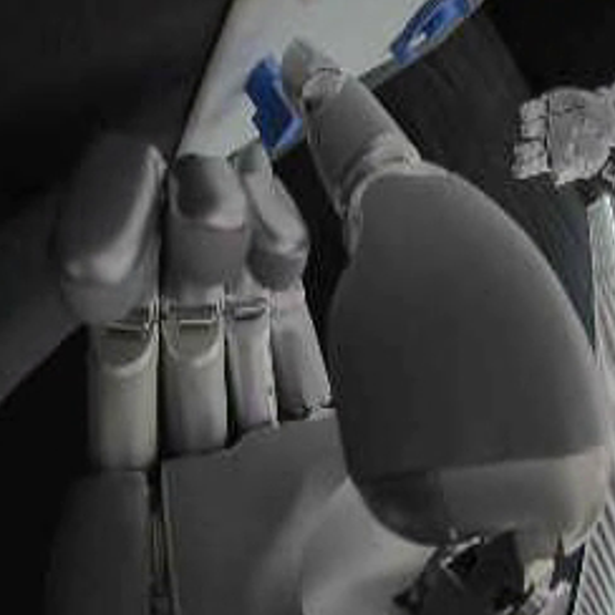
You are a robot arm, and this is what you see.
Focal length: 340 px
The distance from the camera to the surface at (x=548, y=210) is 160.4cm.
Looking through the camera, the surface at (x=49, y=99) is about 6.4cm away.
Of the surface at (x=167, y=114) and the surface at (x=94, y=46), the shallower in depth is the surface at (x=94, y=46).
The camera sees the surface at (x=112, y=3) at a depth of 5.7cm.
